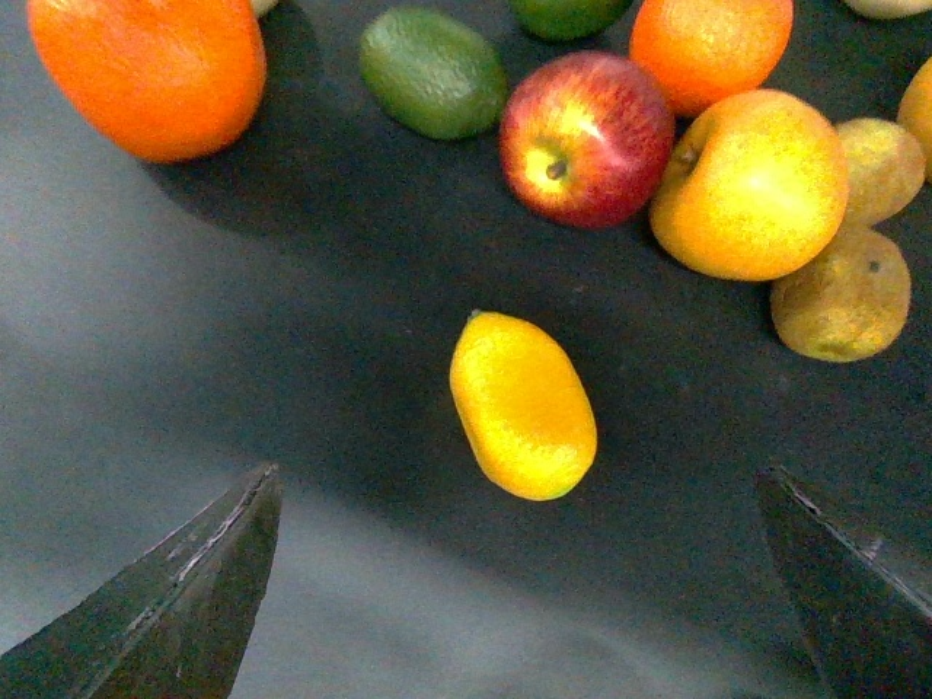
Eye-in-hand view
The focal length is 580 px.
Please tell me if, in the camera image, the end effector must shift up or down to be aimed at the yellow-orange fruit at [750, 181]. Answer in JSON.
Answer: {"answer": "up"}
distance left right from fingers to the lemon at [523, 409]? (Unit: inches) Answer in JSON. Count right as positive.
Answer: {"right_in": 0.5}
To center the red apple at [586, 139] on the gripper's axis, what sideways and vertical motion is required? (Unit: inches) Answer in JSON. Use signs: + is right and down.
Answer: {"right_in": 1.6, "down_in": -1.1}
